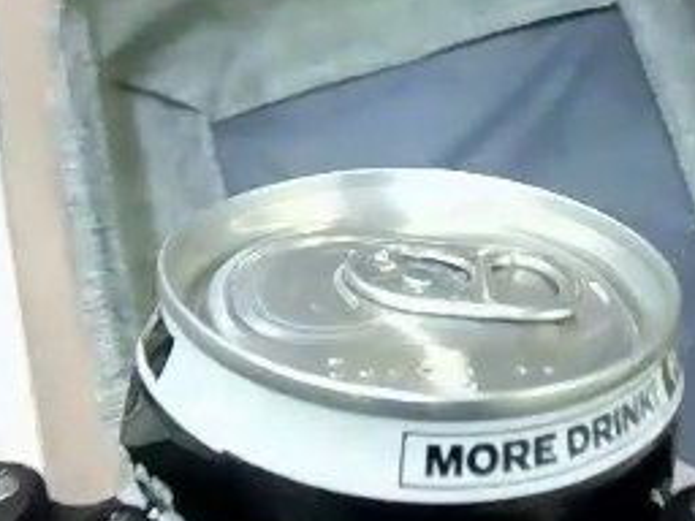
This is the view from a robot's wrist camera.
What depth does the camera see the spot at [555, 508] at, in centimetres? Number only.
9.9
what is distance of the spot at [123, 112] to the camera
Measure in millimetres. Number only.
350
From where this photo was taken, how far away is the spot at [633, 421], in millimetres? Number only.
104
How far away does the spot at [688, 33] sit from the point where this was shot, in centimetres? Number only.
33.4
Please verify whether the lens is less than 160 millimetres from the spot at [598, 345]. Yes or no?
Yes.
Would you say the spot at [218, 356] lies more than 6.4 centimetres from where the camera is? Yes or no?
Yes.
